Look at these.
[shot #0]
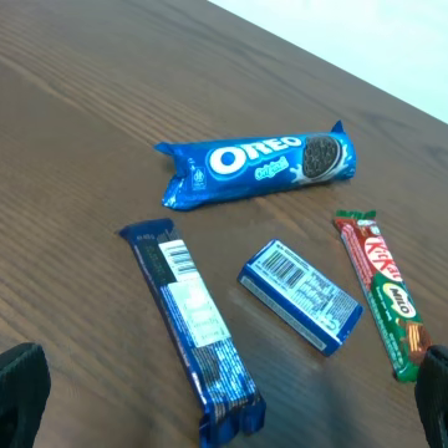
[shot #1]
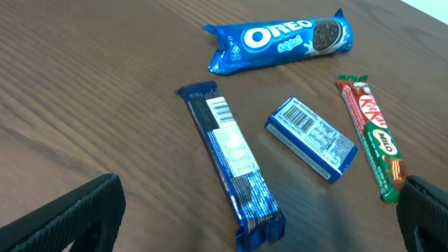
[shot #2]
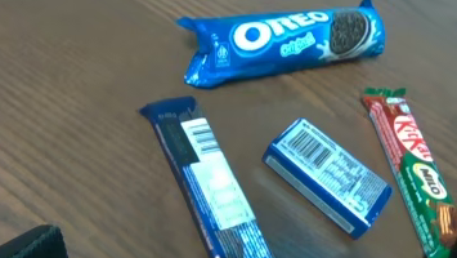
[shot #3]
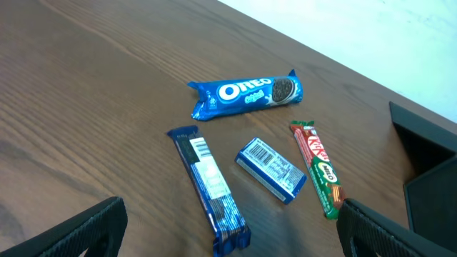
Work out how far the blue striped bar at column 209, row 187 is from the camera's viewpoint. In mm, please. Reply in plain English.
The estimated depth of the blue striped bar at column 209, row 187 from the camera is 223 mm.
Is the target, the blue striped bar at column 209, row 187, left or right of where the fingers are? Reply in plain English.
With the gripper as reference, the blue striped bar at column 209, row 187 sits to the left.
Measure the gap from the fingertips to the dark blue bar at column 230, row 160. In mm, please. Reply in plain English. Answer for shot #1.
The separation between the fingertips and the dark blue bar at column 230, row 160 measures 132 mm.
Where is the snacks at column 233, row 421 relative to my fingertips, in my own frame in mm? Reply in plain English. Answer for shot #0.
In the end effector's own frame, reaching the snacks at column 233, row 421 takes a move of 2 mm to the right, 107 mm down and 69 mm forward.
